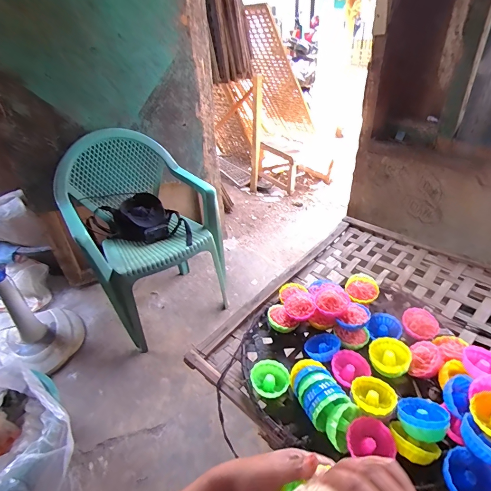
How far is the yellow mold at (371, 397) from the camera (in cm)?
47.8
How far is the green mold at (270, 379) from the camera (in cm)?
52.2
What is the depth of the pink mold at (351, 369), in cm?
54.4
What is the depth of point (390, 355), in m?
0.517
